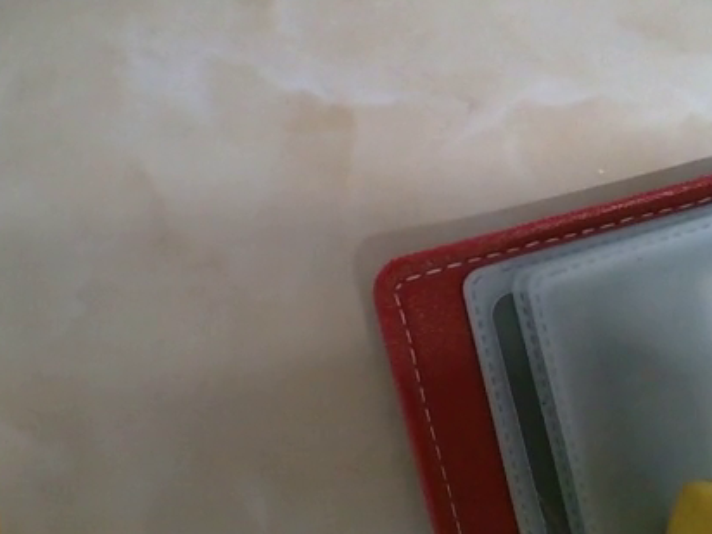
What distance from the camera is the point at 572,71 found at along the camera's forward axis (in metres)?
0.103

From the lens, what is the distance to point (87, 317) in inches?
3.93

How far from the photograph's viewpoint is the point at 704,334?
0.102 meters

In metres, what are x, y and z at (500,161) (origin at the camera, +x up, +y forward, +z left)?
(0.016, 0.103, -0.022)

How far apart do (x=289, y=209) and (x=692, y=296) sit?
0.200 ft

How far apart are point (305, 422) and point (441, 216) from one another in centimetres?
3.7

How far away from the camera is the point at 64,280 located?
3.91 inches

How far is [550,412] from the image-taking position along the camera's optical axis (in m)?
0.102

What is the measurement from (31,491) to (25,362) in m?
0.020

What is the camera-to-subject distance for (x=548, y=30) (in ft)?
0.334

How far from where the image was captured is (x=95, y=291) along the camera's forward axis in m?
0.100

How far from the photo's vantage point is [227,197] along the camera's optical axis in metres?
0.100

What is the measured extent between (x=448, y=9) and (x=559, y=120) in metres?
0.023

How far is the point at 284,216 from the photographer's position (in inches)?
3.98

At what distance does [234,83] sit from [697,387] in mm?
82

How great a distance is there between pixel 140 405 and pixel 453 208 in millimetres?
56

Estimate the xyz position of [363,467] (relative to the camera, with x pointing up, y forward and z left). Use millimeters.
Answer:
(-31, 105, -1)

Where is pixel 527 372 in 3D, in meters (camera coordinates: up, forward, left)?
(-0.016, 0.102, -0.025)
